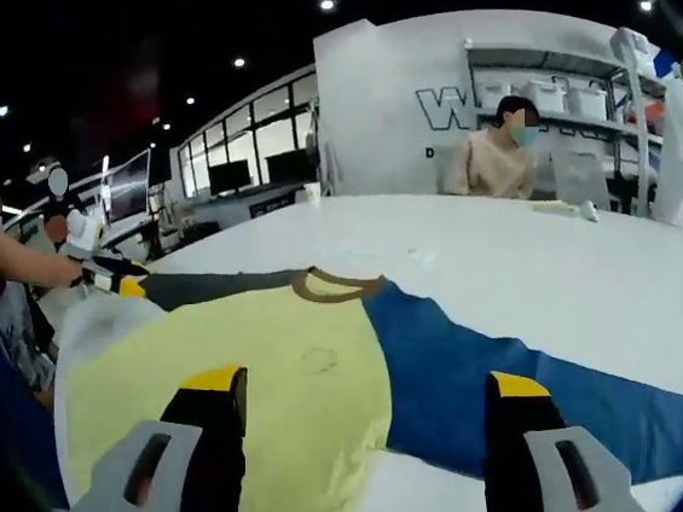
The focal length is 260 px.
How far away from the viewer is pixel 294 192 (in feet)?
8.725

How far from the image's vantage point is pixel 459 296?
28.5 cm

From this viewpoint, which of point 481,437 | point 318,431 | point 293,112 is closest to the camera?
point 481,437

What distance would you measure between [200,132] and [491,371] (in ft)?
21.428

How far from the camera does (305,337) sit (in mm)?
254

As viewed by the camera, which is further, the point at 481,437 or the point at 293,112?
the point at 293,112

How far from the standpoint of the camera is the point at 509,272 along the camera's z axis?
1.025ft

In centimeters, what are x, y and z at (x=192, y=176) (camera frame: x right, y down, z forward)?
(-371.6, -196.0, 538.3)

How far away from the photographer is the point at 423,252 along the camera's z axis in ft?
1.393

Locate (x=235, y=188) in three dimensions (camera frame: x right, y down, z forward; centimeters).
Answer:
(-129.5, -81.1, 284.6)

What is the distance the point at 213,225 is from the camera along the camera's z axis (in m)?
2.572

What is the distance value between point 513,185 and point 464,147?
0.326 metres

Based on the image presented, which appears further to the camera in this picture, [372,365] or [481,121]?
[481,121]

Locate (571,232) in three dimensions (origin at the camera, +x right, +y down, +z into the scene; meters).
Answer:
(0.526, -0.056, 0.411)

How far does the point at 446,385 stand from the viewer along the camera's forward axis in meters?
0.165

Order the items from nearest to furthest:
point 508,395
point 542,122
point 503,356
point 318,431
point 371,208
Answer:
point 508,395, point 318,431, point 503,356, point 371,208, point 542,122

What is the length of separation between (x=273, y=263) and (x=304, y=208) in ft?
1.888

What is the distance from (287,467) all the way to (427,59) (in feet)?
9.652

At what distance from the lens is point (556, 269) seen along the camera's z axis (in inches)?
11.33

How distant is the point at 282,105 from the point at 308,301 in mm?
4194

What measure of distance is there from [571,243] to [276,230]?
0.751 meters

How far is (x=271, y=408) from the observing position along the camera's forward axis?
170 millimetres

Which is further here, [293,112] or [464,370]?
[293,112]
